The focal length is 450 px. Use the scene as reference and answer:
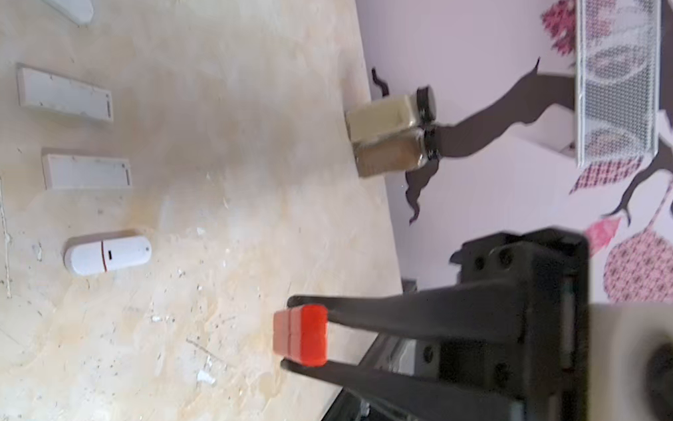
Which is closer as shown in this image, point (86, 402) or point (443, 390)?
point (443, 390)

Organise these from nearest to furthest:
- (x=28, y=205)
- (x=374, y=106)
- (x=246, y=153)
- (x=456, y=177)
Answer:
(x=28, y=205) → (x=246, y=153) → (x=374, y=106) → (x=456, y=177)

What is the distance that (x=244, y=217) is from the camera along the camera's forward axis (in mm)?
391

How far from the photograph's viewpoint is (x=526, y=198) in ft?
2.560

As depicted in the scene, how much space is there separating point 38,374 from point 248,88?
0.300m

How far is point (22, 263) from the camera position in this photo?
0.659ft

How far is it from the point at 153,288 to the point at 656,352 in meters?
0.255

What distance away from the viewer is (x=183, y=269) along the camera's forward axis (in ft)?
1.019

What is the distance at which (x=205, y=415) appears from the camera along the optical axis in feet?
1.014

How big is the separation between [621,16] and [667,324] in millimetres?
675

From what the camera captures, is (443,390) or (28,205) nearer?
(443,390)

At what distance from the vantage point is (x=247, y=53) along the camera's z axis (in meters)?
0.432

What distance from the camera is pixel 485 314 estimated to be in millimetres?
167

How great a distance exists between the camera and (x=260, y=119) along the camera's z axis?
1.443 ft

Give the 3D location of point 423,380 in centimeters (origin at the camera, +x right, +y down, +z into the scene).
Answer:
(3.0, 5.7, 16.2)

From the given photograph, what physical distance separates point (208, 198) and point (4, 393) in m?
0.199

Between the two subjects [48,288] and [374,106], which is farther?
[374,106]

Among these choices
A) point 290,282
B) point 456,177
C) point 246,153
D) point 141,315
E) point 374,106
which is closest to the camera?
point 141,315

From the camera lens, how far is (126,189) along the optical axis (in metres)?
0.273

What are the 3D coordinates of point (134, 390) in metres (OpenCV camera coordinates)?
(-0.127, 0.106, 0.253)

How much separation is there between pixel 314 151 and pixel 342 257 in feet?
0.435

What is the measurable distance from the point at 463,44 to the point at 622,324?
26.96 inches

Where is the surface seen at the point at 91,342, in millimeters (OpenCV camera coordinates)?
(-142, 72, 231)
